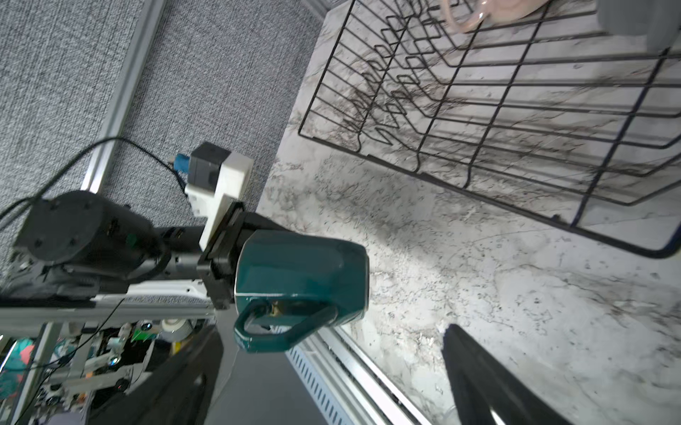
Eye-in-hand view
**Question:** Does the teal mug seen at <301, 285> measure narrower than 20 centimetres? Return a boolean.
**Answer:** true

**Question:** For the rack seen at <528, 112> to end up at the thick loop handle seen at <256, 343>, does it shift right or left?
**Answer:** left

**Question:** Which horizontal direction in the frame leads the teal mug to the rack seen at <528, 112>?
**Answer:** right

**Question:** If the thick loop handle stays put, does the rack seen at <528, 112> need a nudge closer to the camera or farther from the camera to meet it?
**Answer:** closer

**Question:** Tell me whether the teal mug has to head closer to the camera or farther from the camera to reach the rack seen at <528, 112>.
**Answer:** farther

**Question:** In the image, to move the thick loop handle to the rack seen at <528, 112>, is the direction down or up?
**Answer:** up

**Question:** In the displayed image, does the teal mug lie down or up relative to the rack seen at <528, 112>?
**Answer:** down

